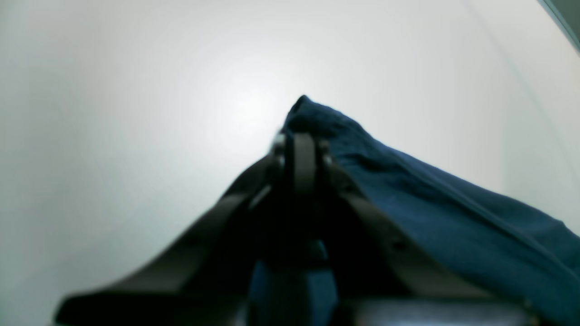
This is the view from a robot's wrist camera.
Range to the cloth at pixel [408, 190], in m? 0.148
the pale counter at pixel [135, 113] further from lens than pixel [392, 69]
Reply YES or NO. NO
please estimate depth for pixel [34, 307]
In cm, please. 7.5
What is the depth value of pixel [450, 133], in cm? 18.2
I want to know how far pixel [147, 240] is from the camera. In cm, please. 9.2
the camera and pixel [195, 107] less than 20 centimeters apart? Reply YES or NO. YES
